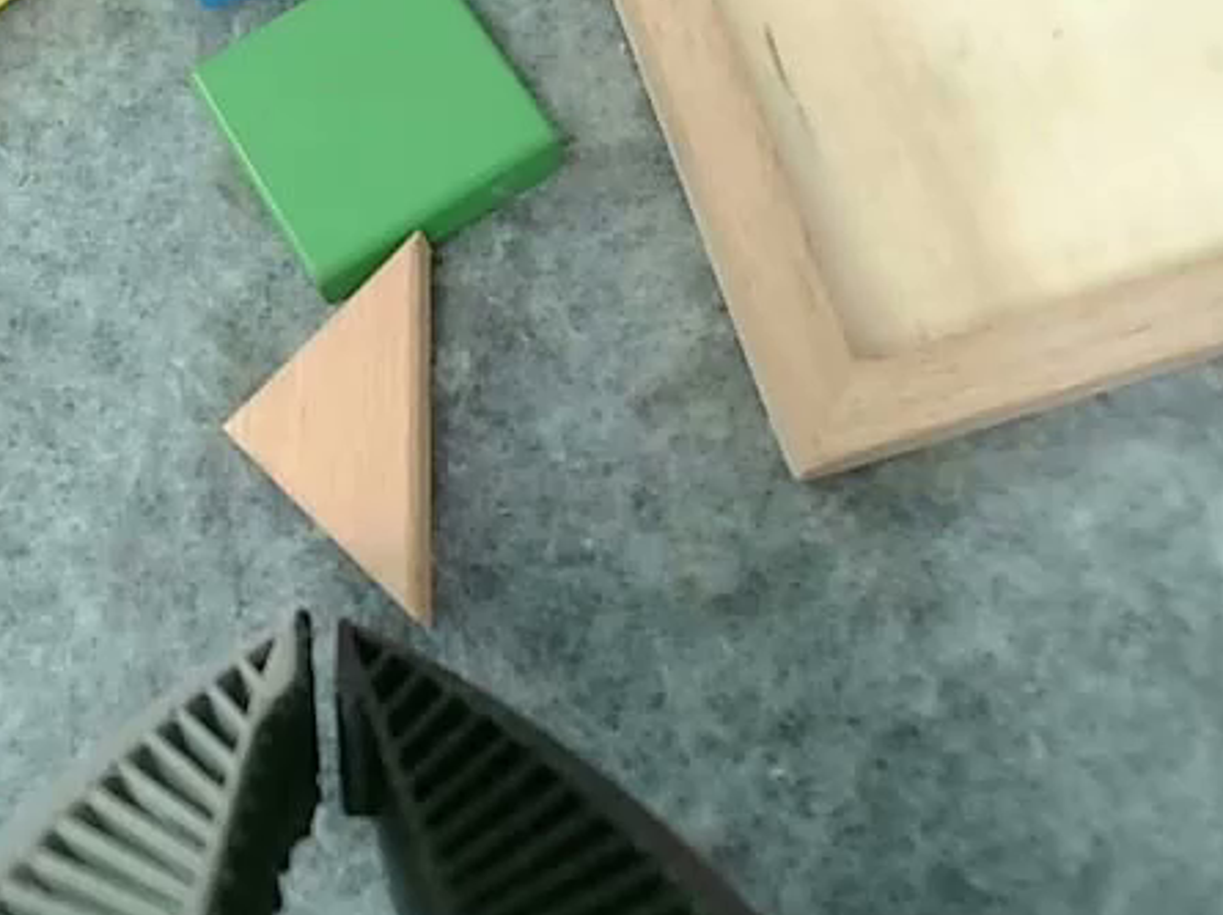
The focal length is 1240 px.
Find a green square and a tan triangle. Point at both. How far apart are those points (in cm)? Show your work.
Green square: at (377, 122), depth ≈ 15.6 cm
Tan triangle: at (333, 427), depth ≈ 14.8 cm
Gap across the image ≈ 3.9 cm
Depth gap = 15.6 - 14.8 = 0.8 cm
Straight-line distance = sqrt(gap across the image^2 + depth gap^2) = sqrt(3.9^2 + 0.8^2) = 4.0 cm
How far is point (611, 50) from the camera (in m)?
0.165
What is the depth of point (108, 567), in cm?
15.6
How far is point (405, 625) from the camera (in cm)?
15.0
